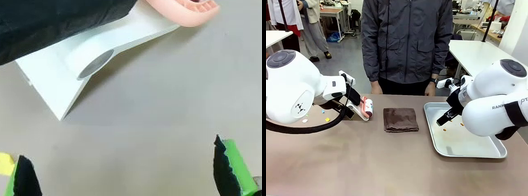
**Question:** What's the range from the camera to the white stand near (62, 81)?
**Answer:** The camera is separated from the white stand near (62, 81) by 21.0 centimeters.

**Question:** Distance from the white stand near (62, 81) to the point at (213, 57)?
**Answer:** The white stand near (62, 81) lies at a distance from the point at (213, 57) of about 11.4 centimeters.

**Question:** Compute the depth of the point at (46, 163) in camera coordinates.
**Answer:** Measured from the camera, the point at (46, 163) is 24.7 centimeters away.

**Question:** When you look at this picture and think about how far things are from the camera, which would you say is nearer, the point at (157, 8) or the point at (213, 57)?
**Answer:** Between the point at (157, 8) and the point at (213, 57), the one more in the foreground is the point at (157, 8).

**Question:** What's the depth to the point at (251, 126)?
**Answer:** The distance from the camera to the point at (251, 126) comes out to 23.6 centimeters.

